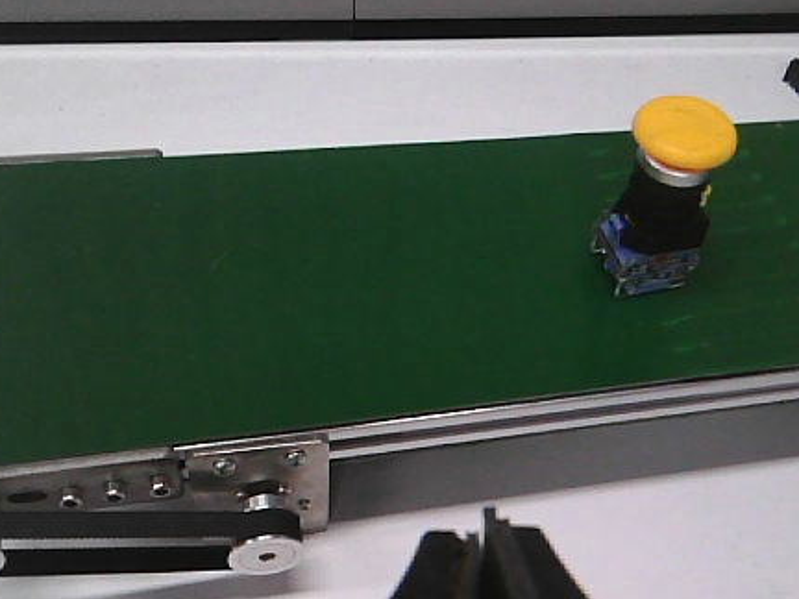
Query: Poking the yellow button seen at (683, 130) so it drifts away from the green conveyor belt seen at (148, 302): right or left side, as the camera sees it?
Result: Left
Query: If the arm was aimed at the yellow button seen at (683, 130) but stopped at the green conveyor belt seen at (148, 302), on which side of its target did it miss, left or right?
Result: Left
